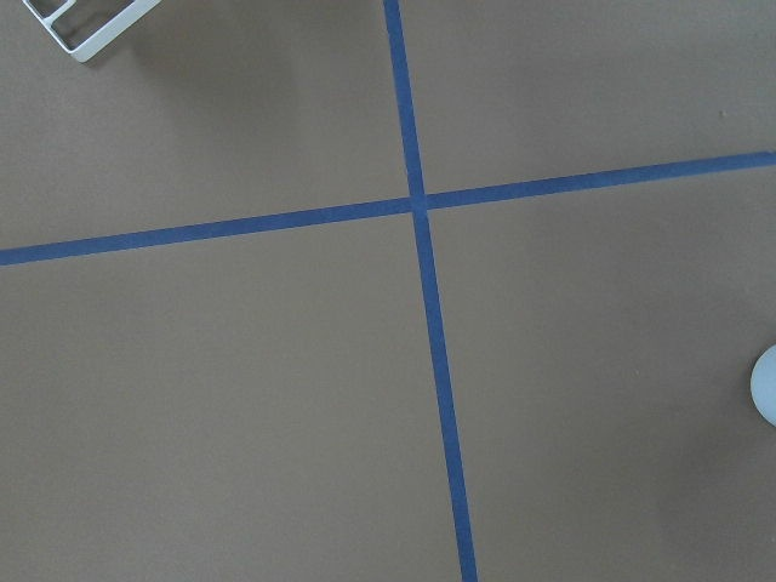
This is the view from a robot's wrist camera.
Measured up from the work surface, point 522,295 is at 0 mm.
